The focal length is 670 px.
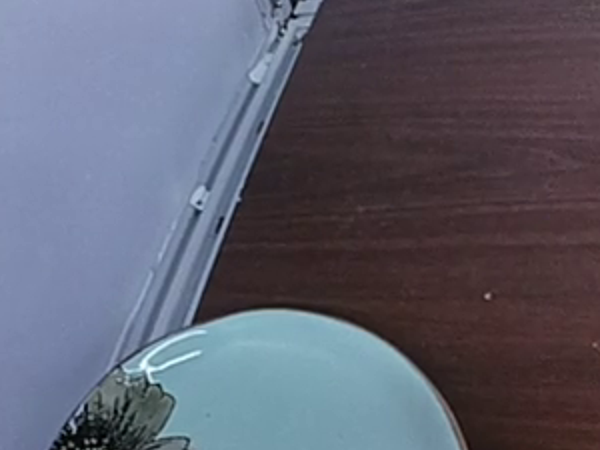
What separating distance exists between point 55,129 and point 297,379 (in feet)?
0.617

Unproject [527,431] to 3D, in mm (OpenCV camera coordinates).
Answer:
(94, 86, 261)

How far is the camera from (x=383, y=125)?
0.409m

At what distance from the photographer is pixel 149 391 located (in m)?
0.311

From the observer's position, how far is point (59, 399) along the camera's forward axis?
0.340 metres

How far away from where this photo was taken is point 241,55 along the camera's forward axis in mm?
539

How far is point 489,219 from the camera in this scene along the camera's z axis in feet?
1.111

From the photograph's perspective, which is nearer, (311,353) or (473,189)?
(311,353)

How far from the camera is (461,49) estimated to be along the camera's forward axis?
43.9cm

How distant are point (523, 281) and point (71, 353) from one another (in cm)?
24.2

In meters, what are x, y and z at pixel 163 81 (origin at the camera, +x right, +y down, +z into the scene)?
(-0.093, -0.097, 0.443)

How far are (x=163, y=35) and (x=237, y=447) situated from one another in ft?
0.927

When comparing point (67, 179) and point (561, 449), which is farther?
point (67, 179)

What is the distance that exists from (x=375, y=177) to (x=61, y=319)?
192 mm

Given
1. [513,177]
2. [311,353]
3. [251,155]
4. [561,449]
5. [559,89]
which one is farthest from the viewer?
[251,155]

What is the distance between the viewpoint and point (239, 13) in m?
0.535

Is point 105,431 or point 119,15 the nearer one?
point 105,431

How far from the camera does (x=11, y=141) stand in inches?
12.61

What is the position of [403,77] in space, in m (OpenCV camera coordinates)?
(0.067, -0.098, 0.434)

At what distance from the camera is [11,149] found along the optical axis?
32.0 cm

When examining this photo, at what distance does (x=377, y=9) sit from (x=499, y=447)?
35.5 cm

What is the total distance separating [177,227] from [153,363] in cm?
14.5

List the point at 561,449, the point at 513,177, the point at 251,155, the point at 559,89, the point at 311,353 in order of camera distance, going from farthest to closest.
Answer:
the point at 251,155
the point at 559,89
the point at 513,177
the point at 311,353
the point at 561,449
